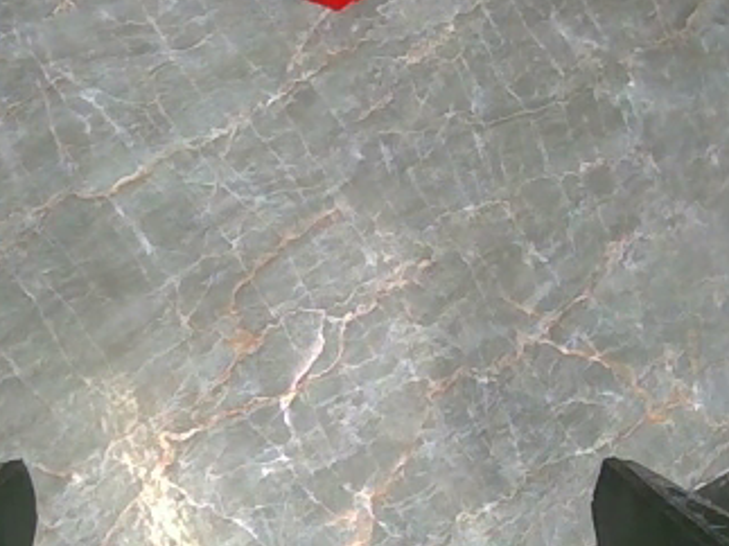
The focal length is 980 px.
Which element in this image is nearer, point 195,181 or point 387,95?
point 195,181

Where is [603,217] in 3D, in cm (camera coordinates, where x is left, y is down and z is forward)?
(-10.9, -2.5, 45.7)

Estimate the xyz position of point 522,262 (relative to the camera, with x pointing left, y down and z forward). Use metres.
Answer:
(-0.068, -0.004, 0.429)

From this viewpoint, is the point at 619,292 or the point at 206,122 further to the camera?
the point at 619,292

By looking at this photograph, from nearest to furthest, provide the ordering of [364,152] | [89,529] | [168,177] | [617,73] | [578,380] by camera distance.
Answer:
[89,529], [168,177], [364,152], [578,380], [617,73]

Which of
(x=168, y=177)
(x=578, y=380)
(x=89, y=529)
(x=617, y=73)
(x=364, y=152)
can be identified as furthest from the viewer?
(x=617, y=73)

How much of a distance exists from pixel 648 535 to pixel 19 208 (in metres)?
0.258

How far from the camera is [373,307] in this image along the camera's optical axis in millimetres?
388

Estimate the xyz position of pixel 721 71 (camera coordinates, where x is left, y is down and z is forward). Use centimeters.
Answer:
(-18.0, -10.1, 51.1)

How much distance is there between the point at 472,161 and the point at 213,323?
0.139m

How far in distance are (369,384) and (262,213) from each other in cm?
7.8

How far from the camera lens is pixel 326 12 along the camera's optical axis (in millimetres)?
398

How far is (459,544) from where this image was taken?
39.2cm

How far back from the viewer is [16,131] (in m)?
0.329

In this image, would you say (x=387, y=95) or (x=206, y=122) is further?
(x=387, y=95)

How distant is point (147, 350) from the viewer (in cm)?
34.0

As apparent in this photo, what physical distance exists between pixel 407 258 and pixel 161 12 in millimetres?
133

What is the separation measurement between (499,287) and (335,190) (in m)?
0.086

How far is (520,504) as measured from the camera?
41.0cm

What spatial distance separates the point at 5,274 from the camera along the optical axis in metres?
0.319

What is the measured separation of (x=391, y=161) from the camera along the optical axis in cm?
40.3

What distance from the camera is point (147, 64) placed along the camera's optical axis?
0.357 metres

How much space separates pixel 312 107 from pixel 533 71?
0.379ft
